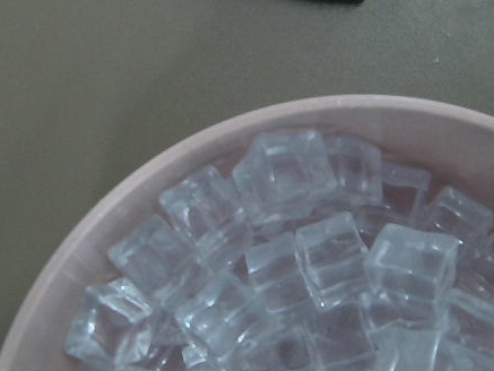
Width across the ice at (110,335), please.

25 millimetres

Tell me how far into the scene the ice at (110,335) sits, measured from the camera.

167 millimetres

